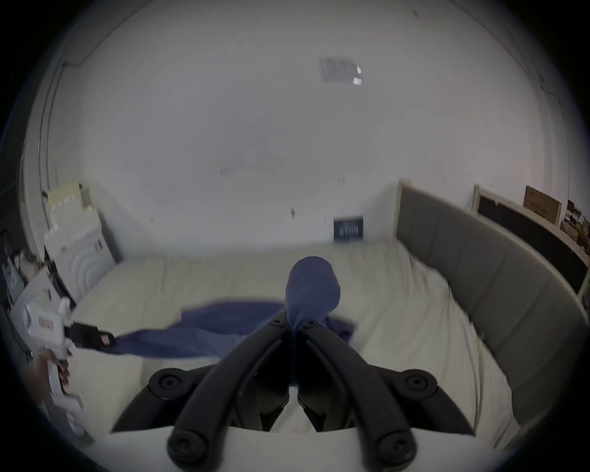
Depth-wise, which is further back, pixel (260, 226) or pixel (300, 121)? Pixel (260, 226)
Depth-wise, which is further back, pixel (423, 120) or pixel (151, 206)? Pixel (151, 206)
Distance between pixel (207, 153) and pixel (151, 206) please 548 millimetres
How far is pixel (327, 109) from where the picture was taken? 709 millimetres
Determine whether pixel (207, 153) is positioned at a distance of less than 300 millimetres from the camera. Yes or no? No
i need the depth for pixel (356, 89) 652 millimetres
